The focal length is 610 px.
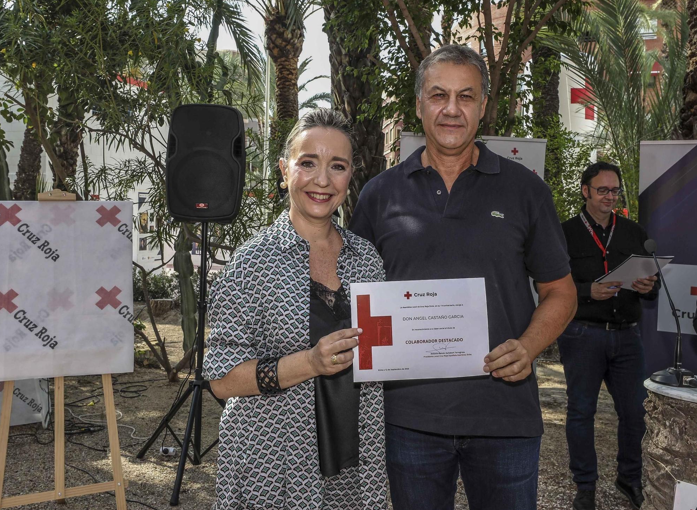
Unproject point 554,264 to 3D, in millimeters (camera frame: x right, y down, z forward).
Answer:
(605, 27, 1785)

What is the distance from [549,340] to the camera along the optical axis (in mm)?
1731

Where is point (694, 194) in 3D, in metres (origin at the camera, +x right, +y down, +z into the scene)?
(2.69, -0.47, 4.73)

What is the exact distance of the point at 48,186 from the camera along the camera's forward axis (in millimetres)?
11450

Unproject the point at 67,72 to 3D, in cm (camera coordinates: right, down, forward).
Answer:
(-242, -157, 521)

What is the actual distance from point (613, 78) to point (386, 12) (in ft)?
16.1

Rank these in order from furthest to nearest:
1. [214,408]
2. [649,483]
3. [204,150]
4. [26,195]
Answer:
1. [26,195]
2. [214,408]
3. [204,150]
4. [649,483]

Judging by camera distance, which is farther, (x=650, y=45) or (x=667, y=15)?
(x=650, y=45)

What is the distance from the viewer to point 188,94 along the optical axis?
539 cm

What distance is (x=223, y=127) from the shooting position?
3.86m

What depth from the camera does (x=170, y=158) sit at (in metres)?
3.78

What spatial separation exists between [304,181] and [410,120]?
3580 millimetres

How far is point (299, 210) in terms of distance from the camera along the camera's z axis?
170 cm

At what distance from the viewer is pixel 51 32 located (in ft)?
16.8

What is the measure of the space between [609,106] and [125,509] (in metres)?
7.90

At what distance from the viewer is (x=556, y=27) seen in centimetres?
489

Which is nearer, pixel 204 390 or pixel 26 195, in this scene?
pixel 204 390

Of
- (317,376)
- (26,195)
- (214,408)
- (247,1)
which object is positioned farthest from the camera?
(26,195)

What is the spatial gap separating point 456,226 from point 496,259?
15cm

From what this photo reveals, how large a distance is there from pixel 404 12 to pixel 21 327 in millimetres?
3270

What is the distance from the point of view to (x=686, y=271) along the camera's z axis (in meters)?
4.70

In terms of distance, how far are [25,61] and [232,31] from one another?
11.8ft

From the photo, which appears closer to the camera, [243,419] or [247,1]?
[243,419]
